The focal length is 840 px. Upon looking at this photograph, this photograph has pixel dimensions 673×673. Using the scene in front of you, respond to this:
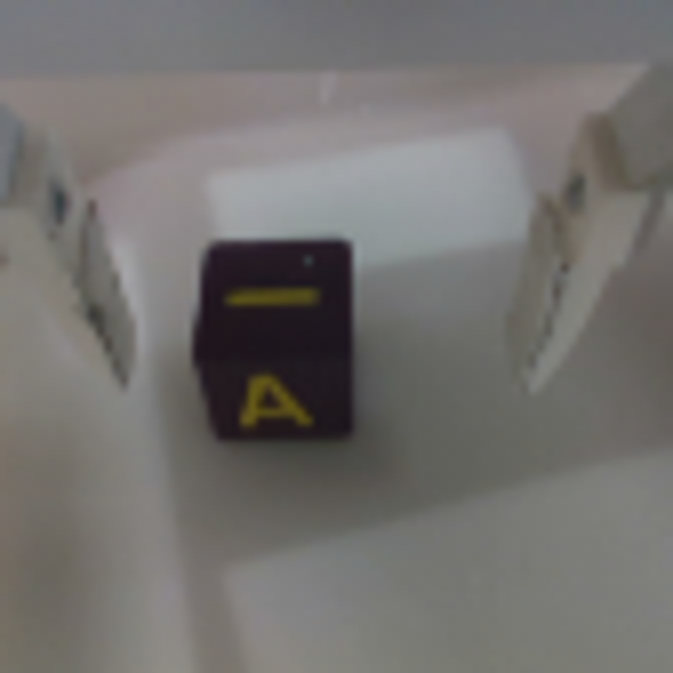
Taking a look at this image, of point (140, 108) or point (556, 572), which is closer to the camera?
point (556, 572)

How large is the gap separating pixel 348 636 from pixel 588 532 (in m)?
0.060

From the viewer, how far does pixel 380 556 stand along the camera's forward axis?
19.0 cm

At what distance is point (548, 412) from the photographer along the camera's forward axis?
0.211 metres

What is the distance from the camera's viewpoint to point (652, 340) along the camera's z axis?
0.736ft

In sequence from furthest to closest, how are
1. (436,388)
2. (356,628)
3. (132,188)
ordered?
(132,188), (436,388), (356,628)

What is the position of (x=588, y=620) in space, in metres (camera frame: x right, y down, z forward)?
(0.052, 0.061, 0.181)

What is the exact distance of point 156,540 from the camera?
192 millimetres

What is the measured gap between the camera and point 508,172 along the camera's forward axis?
0.848ft

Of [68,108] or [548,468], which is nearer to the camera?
[548,468]

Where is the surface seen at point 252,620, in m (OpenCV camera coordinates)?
(-0.020, 0.061, 0.181)

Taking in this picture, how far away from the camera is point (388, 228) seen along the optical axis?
0.245 metres

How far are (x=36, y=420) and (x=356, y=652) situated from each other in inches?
3.81

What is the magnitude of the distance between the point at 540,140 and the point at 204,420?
5.51 inches

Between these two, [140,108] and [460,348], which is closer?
[460,348]

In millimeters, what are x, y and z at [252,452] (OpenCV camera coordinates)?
(-22, 28, 205)

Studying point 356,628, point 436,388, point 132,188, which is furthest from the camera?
point 132,188

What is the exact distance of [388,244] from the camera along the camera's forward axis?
0.241m

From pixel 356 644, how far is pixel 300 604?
0.015 m

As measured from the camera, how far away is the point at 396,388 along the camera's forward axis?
21.5 centimetres

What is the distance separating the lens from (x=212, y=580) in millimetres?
187

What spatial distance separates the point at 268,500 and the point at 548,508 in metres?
0.065

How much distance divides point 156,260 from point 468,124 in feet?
0.359
